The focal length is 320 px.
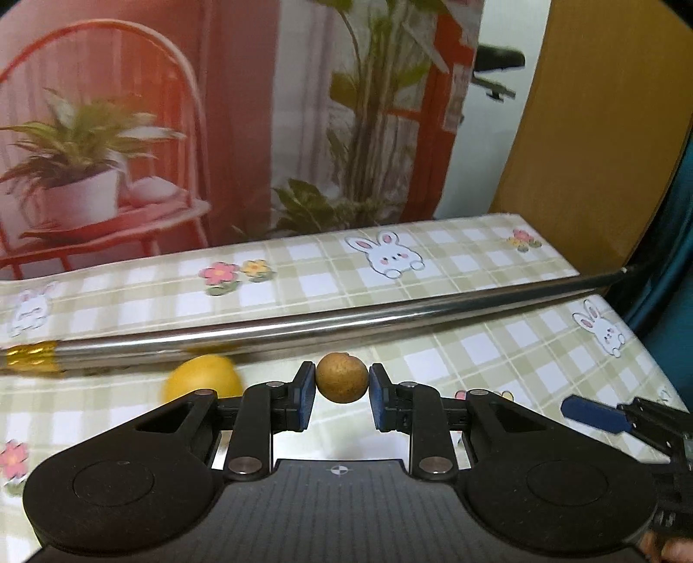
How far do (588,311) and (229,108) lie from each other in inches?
23.22

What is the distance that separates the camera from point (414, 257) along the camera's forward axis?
37.9 centimetres

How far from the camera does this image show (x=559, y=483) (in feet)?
0.143

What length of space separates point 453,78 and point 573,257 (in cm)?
40.6

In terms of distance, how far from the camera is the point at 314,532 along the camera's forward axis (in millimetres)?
41

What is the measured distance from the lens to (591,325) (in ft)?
1.021

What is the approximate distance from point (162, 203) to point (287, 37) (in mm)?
336

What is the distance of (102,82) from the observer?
28.9 cm

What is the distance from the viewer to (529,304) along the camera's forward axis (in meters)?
0.329

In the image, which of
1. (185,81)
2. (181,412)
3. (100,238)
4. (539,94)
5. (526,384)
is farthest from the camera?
(100,238)

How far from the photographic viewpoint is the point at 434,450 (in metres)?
0.064

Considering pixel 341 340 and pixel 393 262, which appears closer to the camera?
pixel 341 340

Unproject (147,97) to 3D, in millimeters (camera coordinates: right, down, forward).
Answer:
(-278, -284, 343)

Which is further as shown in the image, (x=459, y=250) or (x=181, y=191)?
(x=181, y=191)

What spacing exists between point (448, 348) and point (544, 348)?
114mm

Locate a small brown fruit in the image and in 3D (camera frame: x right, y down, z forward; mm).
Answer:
(342, 378), at (2, 36, 133)

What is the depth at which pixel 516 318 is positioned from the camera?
12.25 inches

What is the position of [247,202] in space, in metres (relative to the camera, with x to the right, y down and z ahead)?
(-0.162, -0.160, 0.540)
